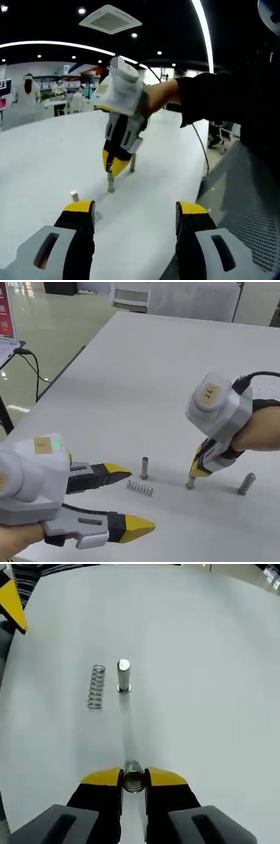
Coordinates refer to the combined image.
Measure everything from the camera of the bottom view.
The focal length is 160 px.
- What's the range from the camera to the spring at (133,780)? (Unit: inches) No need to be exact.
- Maybe 4 in.
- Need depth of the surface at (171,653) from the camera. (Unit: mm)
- 216 mm from the camera.
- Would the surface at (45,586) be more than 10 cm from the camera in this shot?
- yes
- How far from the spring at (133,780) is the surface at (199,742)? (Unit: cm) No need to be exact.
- It's about 10 cm.
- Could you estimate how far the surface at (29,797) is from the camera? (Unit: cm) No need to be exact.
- About 14 cm.
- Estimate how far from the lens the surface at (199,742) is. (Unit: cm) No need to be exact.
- Maybe 18 cm.
